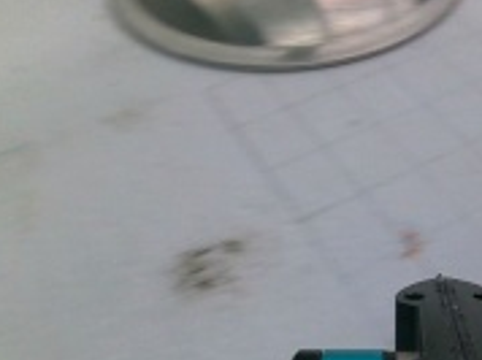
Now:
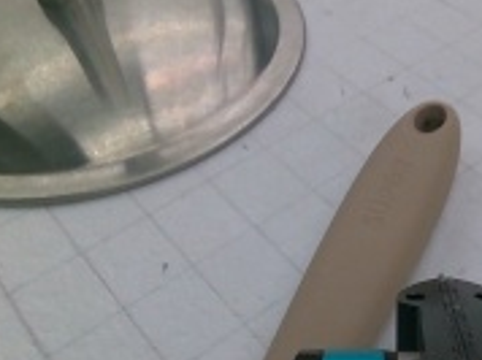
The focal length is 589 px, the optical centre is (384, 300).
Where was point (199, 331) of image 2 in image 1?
[383, 168]
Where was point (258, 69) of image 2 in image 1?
out of view
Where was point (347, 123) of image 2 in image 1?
out of view
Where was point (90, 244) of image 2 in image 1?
[296, 102]
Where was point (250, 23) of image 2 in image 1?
out of view
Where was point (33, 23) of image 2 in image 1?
out of view
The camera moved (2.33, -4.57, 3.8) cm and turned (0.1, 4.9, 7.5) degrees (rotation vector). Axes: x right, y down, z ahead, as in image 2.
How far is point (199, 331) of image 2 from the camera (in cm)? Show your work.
Match in image 1: (383, 168)
Lens distortion: small
Without the rotation = (383, 168) rotated by (-0.1, -4.9, -7.5) degrees = (315, 173)
Shift in y = 173 - 331 = -158 px
Pixels from centre = 173 - 300 = -127 px
Depth = (focal length × move down - pixels from centre × move ahead) / shift = (589 × (-4.57) - (-127) × 3.8) / (-158) = (-2691.73 - (-482.6)) / (-158) = -2209.13 / (-158) = 14.0 cm
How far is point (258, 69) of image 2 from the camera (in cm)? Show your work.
Match in image 1: out of view, so can't triangulate
Depth ≈ 19.3 cm
